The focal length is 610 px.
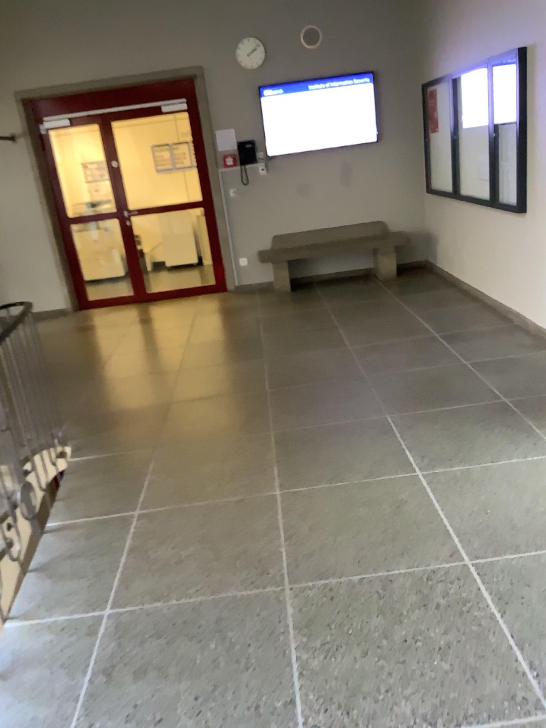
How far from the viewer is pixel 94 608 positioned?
7.60 ft

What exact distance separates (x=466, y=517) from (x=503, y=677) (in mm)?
802

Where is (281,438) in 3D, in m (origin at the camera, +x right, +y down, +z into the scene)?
(0.06, 0.47, 3.48)

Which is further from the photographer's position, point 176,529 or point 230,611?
point 176,529

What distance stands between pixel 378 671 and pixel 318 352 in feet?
10.2

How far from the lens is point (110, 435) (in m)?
3.81

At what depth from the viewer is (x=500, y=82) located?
449 cm

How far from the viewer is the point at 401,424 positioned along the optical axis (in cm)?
346

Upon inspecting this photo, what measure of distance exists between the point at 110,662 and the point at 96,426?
206cm

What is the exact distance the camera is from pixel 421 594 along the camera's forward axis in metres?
2.16

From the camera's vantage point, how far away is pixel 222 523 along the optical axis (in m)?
2.76

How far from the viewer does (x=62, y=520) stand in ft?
9.59

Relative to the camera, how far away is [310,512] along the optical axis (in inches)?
108

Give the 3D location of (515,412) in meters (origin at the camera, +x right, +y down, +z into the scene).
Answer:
(1.36, 0.32, 3.41)

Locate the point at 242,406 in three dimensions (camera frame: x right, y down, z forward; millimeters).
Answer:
(-196, 331, 3984)

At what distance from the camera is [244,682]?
1.90 m

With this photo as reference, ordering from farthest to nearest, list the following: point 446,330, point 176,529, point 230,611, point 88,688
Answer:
point 446,330 > point 176,529 > point 230,611 > point 88,688

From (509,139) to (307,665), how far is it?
3.96 meters

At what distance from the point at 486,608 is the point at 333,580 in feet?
1.80

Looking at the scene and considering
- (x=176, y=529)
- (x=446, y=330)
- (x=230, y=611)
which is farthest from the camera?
(x=446, y=330)

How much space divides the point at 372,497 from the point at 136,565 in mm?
1080

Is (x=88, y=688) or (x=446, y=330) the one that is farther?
(x=446, y=330)
